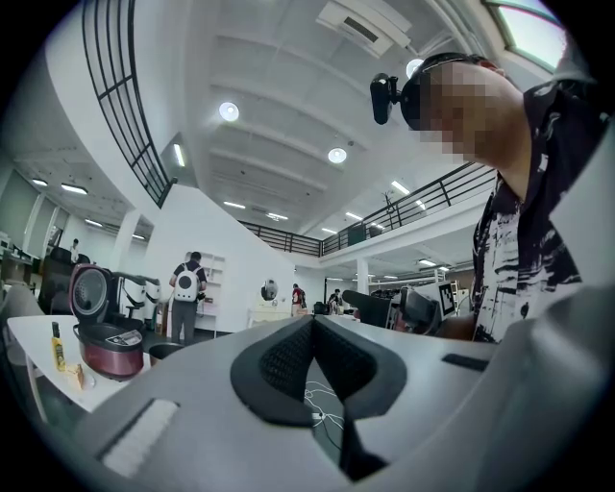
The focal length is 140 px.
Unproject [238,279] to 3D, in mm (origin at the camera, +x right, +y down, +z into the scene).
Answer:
(-1810, 910, 3467)

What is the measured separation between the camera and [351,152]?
4945 mm

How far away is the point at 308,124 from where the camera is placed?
4.090m

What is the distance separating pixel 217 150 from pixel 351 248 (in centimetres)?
654.3

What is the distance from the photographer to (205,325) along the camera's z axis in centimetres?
271.7

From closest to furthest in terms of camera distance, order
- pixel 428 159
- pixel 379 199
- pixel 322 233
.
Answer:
pixel 428 159 < pixel 379 199 < pixel 322 233

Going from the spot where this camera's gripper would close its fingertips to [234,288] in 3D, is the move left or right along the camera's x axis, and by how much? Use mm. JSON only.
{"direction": "left", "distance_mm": 1882}

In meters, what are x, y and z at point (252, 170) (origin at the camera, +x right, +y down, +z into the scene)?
(-2.567, -3.318, 5.900)

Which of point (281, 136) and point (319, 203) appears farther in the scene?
point (319, 203)

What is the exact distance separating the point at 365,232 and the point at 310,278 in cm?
366.7

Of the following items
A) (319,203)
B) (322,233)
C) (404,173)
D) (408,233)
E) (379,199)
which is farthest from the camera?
(322,233)

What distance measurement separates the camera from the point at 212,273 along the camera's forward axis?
3.120 m

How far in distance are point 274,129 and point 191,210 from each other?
382.5cm

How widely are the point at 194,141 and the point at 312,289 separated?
784.9cm

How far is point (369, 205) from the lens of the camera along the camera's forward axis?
7103mm

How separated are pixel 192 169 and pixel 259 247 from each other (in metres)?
4.291

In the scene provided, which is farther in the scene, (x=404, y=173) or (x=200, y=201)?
(x=404, y=173)

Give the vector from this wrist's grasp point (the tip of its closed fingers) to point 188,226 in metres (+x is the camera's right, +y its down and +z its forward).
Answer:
(-3.122, -0.510, 3.004)

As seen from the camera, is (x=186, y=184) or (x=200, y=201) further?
(x=186, y=184)

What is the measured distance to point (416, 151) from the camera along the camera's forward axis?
4009 millimetres

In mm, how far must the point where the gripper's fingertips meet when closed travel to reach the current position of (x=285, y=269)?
4308

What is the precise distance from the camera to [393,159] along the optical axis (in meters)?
4.593

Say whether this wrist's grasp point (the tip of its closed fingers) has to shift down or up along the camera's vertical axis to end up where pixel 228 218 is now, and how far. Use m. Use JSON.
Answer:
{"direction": "up", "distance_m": 0.763}

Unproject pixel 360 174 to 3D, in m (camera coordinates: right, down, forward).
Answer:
(2.161, -2.916, 5.548)

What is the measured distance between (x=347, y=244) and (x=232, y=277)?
4064 mm

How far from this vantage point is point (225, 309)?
3.070 m

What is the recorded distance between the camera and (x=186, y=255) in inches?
114.88
